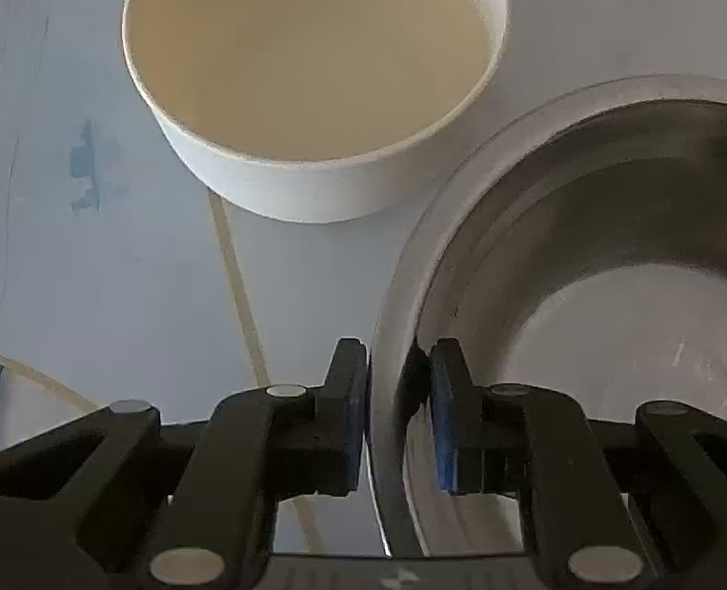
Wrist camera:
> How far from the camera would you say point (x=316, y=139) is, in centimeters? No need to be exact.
24 cm
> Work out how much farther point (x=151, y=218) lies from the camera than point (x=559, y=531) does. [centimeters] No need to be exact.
16 cm
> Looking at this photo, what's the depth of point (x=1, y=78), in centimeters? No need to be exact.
24 cm
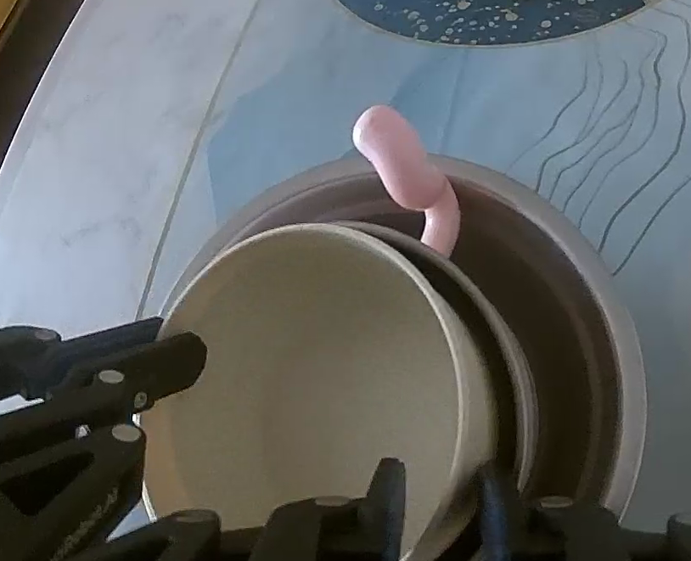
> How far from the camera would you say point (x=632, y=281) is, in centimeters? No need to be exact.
25 cm
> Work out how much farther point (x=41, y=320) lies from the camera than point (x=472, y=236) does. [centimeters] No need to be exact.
13 cm
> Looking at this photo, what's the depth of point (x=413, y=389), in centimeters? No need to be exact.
17 cm
